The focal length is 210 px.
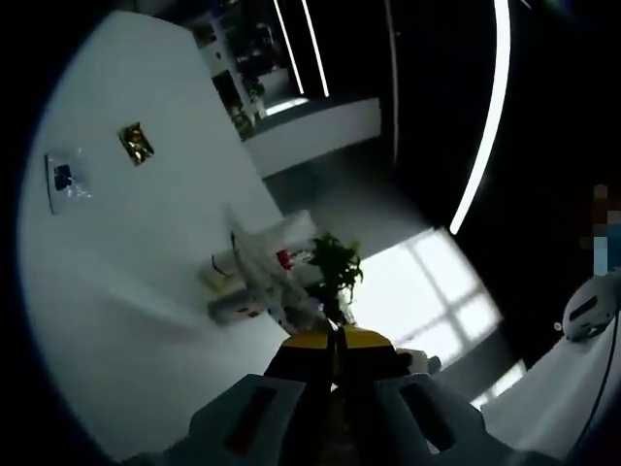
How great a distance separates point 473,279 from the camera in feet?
7.21

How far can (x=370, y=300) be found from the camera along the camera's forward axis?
7.666 feet

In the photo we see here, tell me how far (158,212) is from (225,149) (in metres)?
0.52

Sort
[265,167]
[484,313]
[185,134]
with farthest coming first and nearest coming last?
[265,167] → [484,313] → [185,134]

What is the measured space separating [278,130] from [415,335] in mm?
3029

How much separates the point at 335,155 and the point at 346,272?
9.978 feet

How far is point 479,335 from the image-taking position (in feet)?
5.95

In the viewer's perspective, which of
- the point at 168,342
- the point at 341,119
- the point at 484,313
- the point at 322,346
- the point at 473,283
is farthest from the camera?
the point at 341,119

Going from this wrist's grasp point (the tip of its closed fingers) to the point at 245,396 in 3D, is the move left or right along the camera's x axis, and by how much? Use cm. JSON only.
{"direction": "left", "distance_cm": 2.5}

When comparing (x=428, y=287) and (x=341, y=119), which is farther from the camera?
(x=341, y=119)

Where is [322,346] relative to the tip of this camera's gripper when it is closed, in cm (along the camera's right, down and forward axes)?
(-0.1, 0.0, -3.7)

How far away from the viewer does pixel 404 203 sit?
2944mm

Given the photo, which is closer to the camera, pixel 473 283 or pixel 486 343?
pixel 486 343

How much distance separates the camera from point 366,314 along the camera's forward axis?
226.5 cm

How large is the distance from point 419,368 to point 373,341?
0.20 m

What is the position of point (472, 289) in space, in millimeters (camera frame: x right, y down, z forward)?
(1830, 652, 2135)

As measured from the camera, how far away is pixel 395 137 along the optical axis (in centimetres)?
274.2

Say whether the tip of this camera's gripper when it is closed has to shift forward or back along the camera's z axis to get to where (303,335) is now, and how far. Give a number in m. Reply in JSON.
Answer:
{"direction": "back", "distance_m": 0.027}

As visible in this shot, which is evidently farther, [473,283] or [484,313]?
[473,283]

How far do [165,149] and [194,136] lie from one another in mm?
171

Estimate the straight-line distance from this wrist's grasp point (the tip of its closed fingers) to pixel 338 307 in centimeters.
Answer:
106.6

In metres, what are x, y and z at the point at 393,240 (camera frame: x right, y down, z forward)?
(0.848, 0.014, 2.673)

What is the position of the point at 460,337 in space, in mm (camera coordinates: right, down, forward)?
(1548, 1166, 1879)

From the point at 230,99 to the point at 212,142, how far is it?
2617 mm

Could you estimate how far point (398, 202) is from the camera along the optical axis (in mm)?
2966

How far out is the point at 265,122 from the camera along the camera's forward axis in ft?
7.95

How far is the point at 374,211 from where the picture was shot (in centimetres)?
293.0
